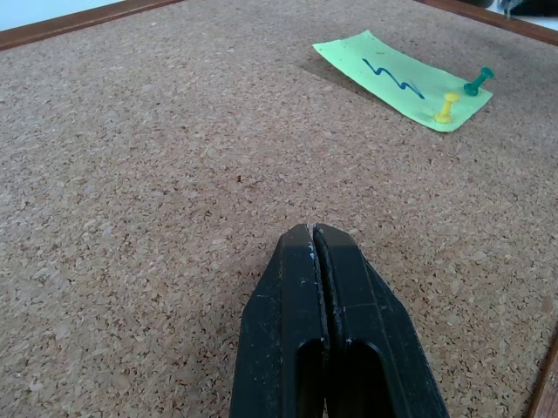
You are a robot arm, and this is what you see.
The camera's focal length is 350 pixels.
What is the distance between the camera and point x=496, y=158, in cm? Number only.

14.2

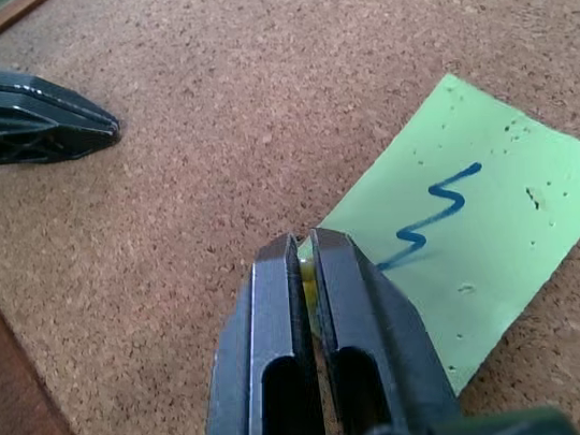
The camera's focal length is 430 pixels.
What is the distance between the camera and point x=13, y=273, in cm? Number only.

13.0

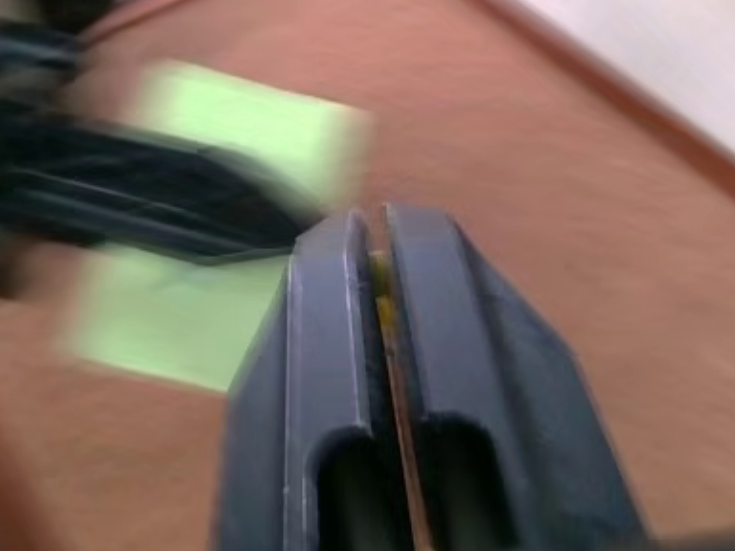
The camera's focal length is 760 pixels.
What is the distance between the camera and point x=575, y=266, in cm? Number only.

28.6

